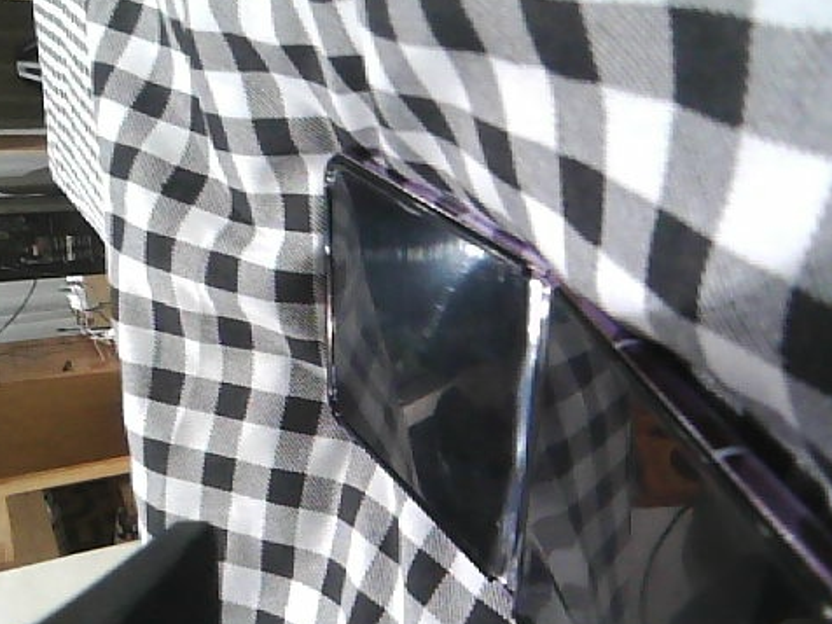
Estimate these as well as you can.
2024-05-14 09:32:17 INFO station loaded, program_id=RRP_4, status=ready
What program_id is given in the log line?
RRP_4
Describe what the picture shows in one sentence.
A dark, glossy folding phone with purple edges rests against black and white checked fabric, with brown boxes and other clutter in the background on the left.
How far forward until the jaws are level with the phone at (451,378)? Don't use digits.
Six centimetres
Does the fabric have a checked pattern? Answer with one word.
Yes
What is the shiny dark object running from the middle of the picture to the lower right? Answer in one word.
Phone
Determine whether the gripper is lined up with the phone at (451,378) to a tolerance of 2 centimetres. Reply YES or NO.
YES
